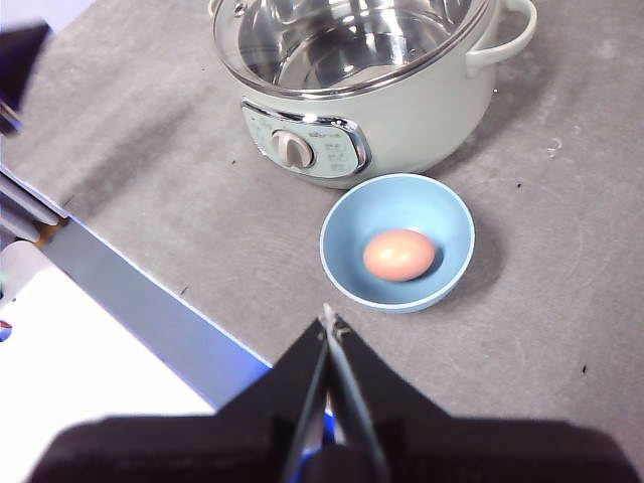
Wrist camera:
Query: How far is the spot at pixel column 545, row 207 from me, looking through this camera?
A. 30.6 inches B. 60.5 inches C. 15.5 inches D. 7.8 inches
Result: C
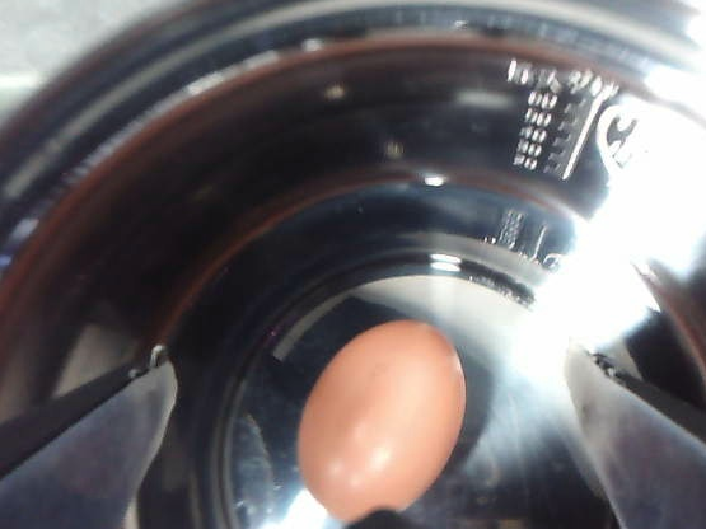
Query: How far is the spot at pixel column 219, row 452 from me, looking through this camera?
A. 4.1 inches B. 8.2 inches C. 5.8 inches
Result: B
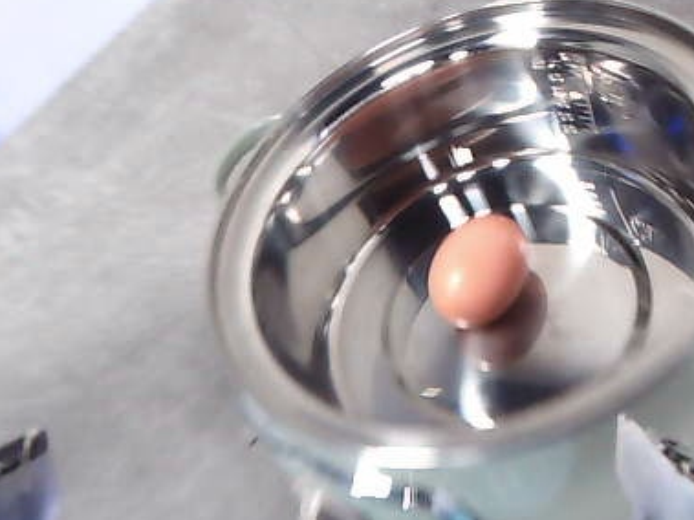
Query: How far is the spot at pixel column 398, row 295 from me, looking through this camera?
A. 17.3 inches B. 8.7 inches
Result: A
